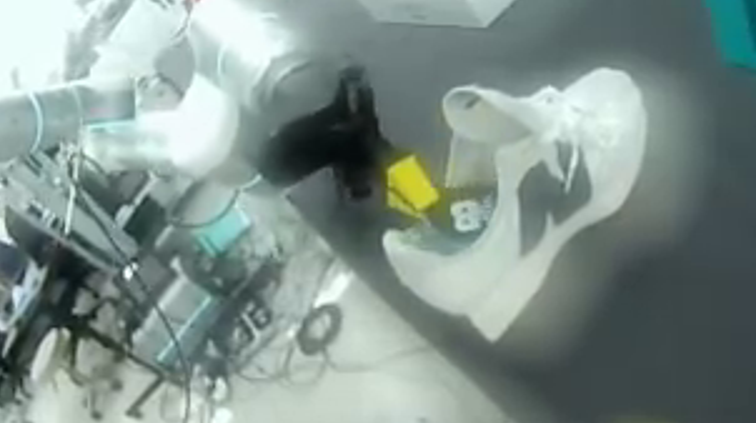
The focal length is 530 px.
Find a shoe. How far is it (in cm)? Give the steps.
Position in the image: (549, 158)
Opposite edges: (443, 114), (574, 234)
Size in pixels = √((574 - 443)² + (234 - 114)²) = 178 px
True size ≈ 14.4 cm
Distance = focal length · true size / size in pixels = 530 · 14.4 / 178 = 42.9 cm
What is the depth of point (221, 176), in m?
0.55
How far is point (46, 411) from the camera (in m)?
3.20
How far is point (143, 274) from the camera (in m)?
2.08
